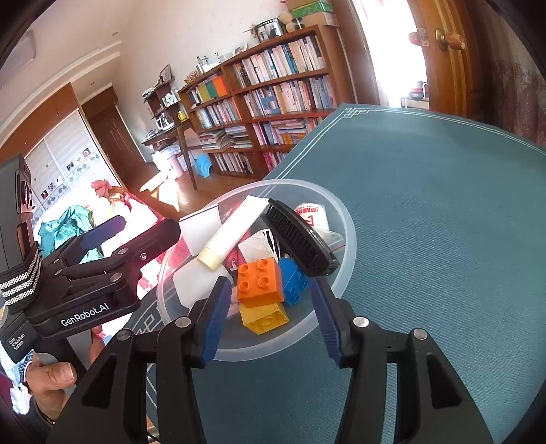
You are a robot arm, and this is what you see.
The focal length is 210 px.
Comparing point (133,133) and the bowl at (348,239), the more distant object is point (133,133).
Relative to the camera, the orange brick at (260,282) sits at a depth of 0.154 m.
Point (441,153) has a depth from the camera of 0.238 m.
